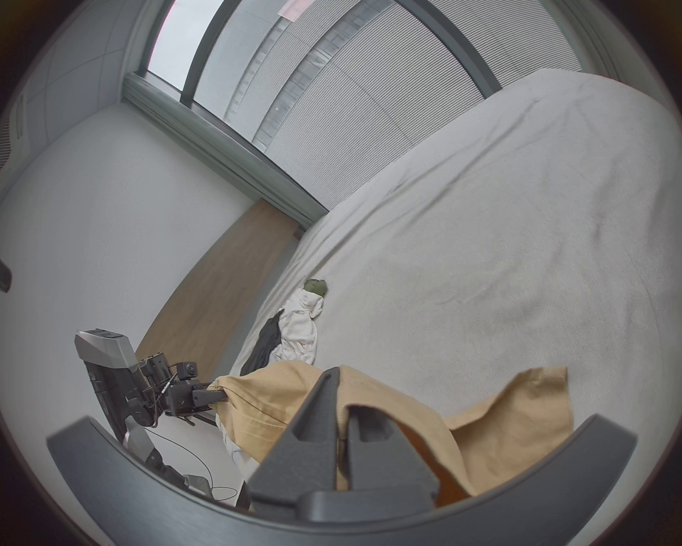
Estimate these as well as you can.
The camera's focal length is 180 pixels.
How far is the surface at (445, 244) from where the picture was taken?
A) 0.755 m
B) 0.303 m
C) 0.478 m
B) 0.303 m
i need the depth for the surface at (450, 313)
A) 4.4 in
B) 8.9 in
B) 8.9 in
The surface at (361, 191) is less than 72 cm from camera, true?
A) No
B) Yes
A) No
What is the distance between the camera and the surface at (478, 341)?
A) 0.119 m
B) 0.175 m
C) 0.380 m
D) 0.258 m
B) 0.175 m
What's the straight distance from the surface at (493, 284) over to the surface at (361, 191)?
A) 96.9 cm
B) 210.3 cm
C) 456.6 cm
A) 96.9 cm
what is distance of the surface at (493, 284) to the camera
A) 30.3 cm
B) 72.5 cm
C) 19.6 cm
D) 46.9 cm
C) 19.6 cm
